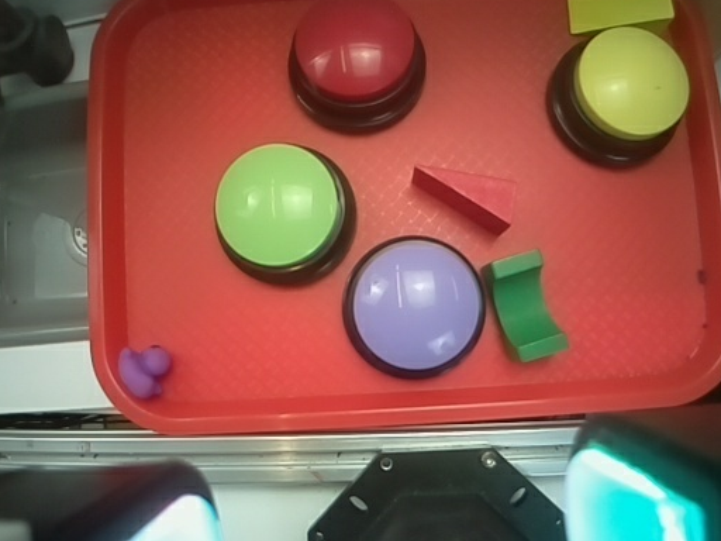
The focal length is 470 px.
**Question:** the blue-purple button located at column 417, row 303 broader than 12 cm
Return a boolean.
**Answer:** False

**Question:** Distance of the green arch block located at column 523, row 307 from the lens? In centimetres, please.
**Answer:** The depth is 28.5 cm.

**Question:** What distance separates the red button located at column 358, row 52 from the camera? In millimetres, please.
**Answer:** About 270 mm.

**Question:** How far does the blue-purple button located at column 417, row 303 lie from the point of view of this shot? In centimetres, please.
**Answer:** Close to 26.3 cm.

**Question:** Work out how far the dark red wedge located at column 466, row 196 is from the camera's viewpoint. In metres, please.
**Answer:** I'd say 0.273 m.

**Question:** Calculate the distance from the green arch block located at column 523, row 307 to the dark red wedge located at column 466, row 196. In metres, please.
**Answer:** It comes to 0.075 m.

